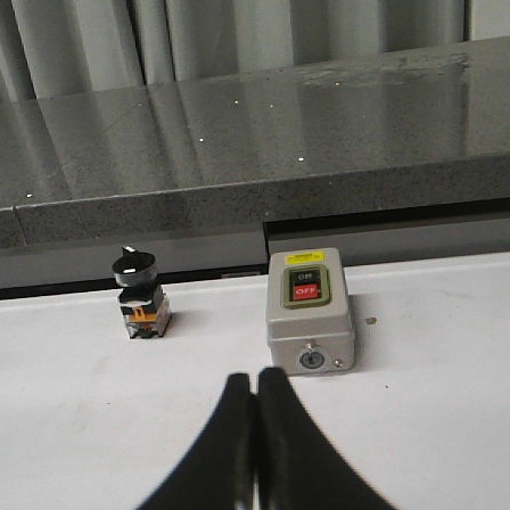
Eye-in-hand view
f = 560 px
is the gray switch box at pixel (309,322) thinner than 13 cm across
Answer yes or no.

Yes.

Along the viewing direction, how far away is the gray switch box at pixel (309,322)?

~36.9 cm.

